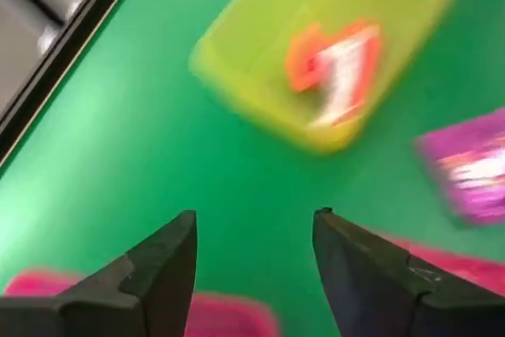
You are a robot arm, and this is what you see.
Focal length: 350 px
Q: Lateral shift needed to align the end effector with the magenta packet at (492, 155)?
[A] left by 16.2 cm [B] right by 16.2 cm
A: B
